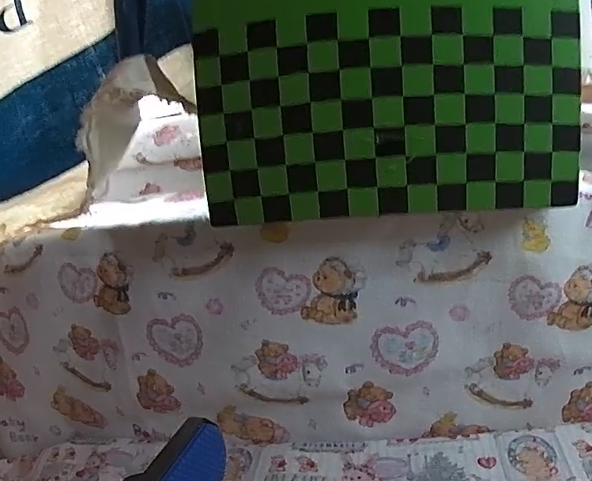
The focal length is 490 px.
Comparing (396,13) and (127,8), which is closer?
(396,13)

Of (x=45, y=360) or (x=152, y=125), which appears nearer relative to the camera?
(x=45, y=360)

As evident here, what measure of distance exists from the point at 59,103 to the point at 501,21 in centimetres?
24.1

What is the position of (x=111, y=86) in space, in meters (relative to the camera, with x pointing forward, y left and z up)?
(0.212, 0.091, 0.072)

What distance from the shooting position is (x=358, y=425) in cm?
26.5

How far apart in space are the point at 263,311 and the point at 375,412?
0.283ft

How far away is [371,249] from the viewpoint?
0.776 feet

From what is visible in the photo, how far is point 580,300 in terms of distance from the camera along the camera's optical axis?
0.728 feet

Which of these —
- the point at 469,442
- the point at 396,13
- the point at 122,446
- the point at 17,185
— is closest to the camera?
the point at 396,13

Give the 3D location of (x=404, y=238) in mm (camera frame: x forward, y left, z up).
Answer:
(232, -52, 1)

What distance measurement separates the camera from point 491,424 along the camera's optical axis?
25.4 centimetres

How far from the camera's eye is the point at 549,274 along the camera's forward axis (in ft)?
0.727

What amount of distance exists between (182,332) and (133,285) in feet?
0.127

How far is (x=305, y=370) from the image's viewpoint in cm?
26.1

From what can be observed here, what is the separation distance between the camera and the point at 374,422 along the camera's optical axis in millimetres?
263

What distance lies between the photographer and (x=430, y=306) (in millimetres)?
241

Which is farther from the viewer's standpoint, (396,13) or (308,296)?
(308,296)

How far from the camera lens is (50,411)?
30.5 centimetres

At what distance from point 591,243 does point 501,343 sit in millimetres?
73

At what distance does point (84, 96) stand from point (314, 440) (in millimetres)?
244

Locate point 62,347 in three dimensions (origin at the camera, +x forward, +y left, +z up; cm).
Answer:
(28.9, 15.7, -6.4)

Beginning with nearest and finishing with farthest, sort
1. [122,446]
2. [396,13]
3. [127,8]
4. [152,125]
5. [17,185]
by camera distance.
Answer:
1. [396,13]
2. [127,8]
3. [17,185]
4. [122,446]
5. [152,125]

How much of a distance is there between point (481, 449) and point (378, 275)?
0.376 ft
